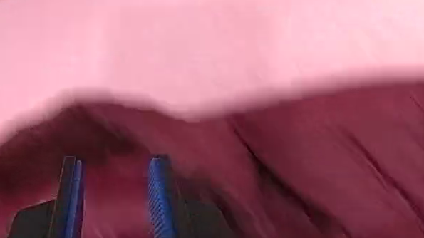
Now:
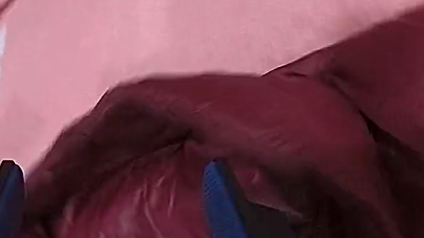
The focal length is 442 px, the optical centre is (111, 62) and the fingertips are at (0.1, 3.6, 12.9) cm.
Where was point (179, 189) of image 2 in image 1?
[102, 191]
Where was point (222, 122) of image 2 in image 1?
[153, 138]
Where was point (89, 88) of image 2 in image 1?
[31, 102]
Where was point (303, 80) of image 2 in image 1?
[216, 122]
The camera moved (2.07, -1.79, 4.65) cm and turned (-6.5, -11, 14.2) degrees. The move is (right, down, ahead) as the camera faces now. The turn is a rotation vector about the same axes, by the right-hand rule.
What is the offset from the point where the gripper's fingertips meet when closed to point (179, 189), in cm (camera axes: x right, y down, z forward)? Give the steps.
In image 1: (102, 191)
Lens distortion: small
Without the rotation = (102, 191) rotated by (6.5, 11, -14.2) degrees = (212, 128)
Parallax in y = 128 - 189 = -61 px
Pixels from centre = 128 - 62 = 66 px
Depth = (focal length · move down - pixels from centre · move ahead) / parallax = (442 · (-1.79) - 66 · 4.65) / (-61) = (-791.18 - 306.9) / (-61) = -1098.08 / (-61) = 18.0 cm
Right of the camera ≈ 2.9 cm
Down from the camera ≈ 5.4 cm
From the fingertips = (right, down, depth) - fingertips = (2.9, 5.4, 18.0) - (0.1, 3.6, 12.9) = (2.8, 1.8, 5.1) cm
Would the fingertips close on that exact spot? no
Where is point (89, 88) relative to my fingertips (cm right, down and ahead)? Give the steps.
In image 1: (31, 102)
Lens distortion: small
Without the rotation = (31, 102) rotated by (6.5, 11, -14.2) degrees = (122, 60)
Parallax in x = 122 - 89 = 33 px
Pixels from centre = 122 - 111 = 11 px
Depth = (focal length · move right - pixels from centre · move ahead) / parallax = (442 · 2.07 - 11 · 4.65) / 33 = (914.94 - 51.15) / 33 = 863.79 / 33 = 26.2 cm
Right of the camera = (x - centre x) · depth / focal length = (89 - 111) · 26.2 / 442 = -1.3 cm
Down from the camera = (y - centre y) · depth / focal length = (88 - 62) · 26.2 / 442 = 1.5 cm
From the fingertips = (right, down, depth) - fingertips = (-1.3, 1.5, 26.2) - (0.1, 3.6, 12.9) = (-1.4, -2.1, 13.3) cm
Would the fingertips close on that exact spot? no
